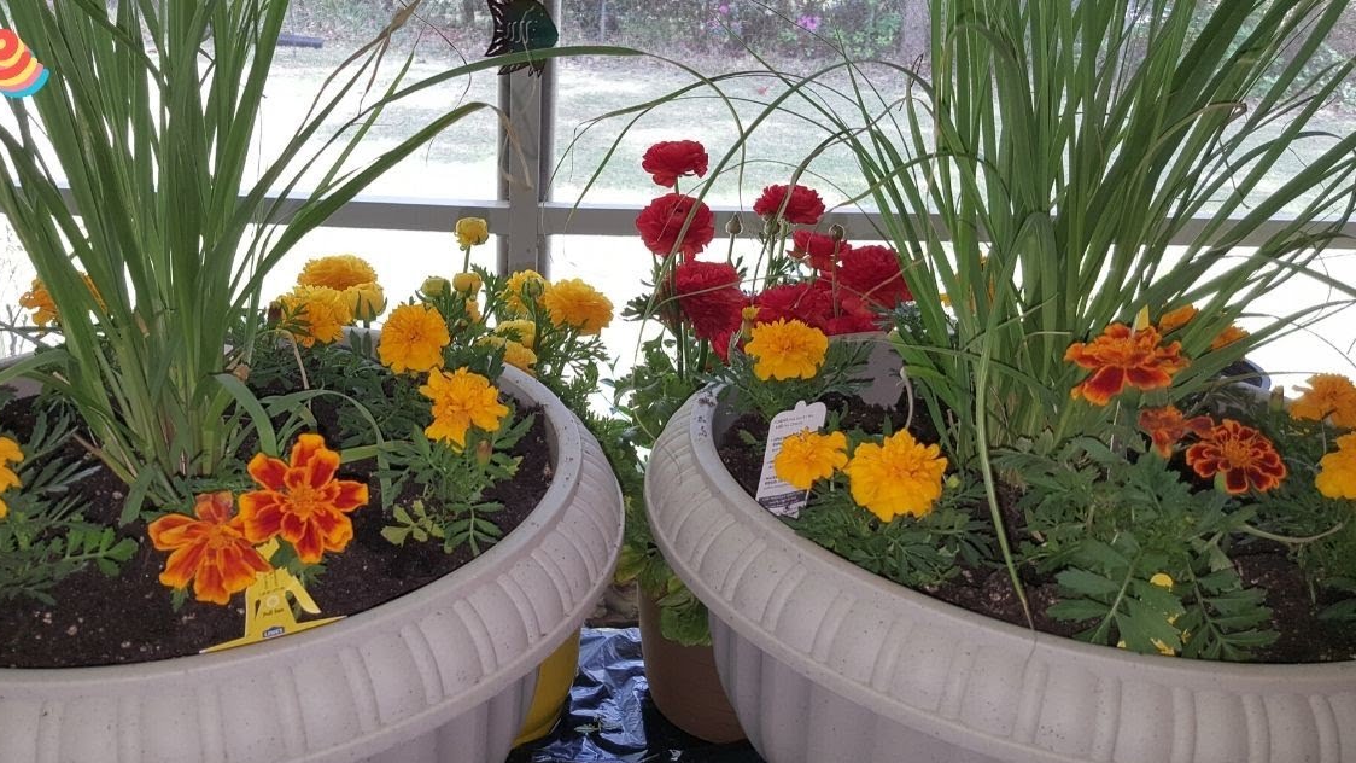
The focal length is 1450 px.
3D dist the yellow bucket near (550, 691) to the yellow plant tag near (274, 606):
316 mm
the yellow bucket near (550, 691) distance to camera:
963 mm
